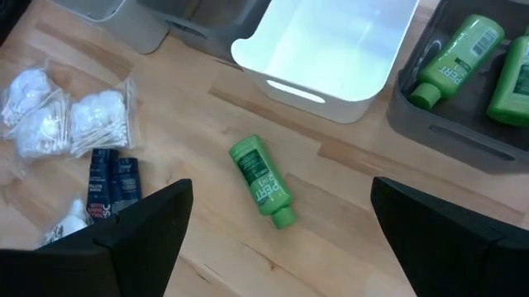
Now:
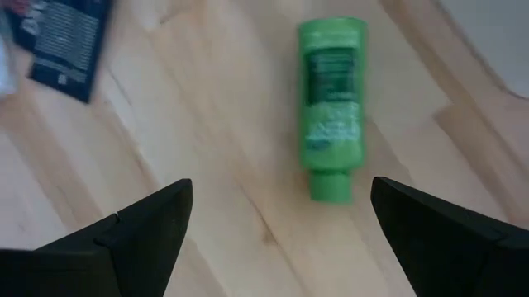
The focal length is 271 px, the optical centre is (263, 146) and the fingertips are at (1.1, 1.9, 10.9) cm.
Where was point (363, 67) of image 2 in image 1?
[266, 154]
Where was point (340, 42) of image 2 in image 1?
[248, 150]
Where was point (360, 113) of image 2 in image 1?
[275, 175]
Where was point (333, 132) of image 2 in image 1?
[267, 191]
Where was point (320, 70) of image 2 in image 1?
[246, 167]
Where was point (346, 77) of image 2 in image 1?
[260, 163]
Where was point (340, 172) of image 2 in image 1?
[282, 207]
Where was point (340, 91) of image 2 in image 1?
[260, 171]
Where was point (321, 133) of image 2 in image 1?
[262, 194]
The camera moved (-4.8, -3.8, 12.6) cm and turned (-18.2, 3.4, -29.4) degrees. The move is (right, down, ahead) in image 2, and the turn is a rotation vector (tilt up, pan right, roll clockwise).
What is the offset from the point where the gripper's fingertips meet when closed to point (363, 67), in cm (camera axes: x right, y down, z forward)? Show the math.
Match in image 1: (266, 154)
Lens distortion: small
With the camera's turn undone = (266, 154) rotated by (18.2, -3.4, 29.4) degrees = (268, 66)
Parallax in x = 268 − 363 = -95 px
Pixels from centre = 268 − 263 = 5 px
Depth = (focal length × move right − pixels from centre × move ahead) / parallax = (271 × (-4.8) − 5 × 12.6) / (-95) = (-1300.8 − 63) / (-95) = -1363.8 / (-95) = 14.4 cm
Right of the camera = (x − centre x) × depth / focal length = (363 − 263) × 14.4 / 271 = 5.3 cm
Down from the camera = (y − centre y) × depth / focal length = (67 − 146) × 14.4 / 271 = -4.2 cm
From the fingertips = (right, down, depth) − fingertips = (5.3, -4.2, 14.4) − (1.1, 1.9, 10.9) = (4.2, -6.1, 3.5) cm
Would closing now pinch that exact spot? no
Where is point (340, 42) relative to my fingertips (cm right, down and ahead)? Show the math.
Match in image 1: (248, 150)
Lens distortion: small
With the camera's turn undone = (248, 150) rotated by (18.2, -3.4, 29.4) degrees = (254, 52)
Parallax in x = 254 − 340 = -86 px
Pixels from centre = 254 − 263 = -9 px
Depth = (focal length × move right − pixels from centre × move ahead) / parallax = (271 × (-4.8) − (-9) × 12.6) / (-86) = (-1300.8 − (-113.4)) / (-86) = -1187.4 / (-86) = 13.8 cm
Right of the camera = (x − centre x) × depth / focal length = (340 − 263) × 13.8 / 271 = 3.9 cm
Down from the camera = (y − centre y) × depth / focal length = (42 − 146) × 13.8 / 271 = -5.3 cm
From the fingertips = (right, down, depth) − fingertips = (3.9, -5.3, 13.8) − (1.1, 1.9, 10.9) = (2.8, -7.2, 2.9) cm
Would closing now pinch that exact spot? no
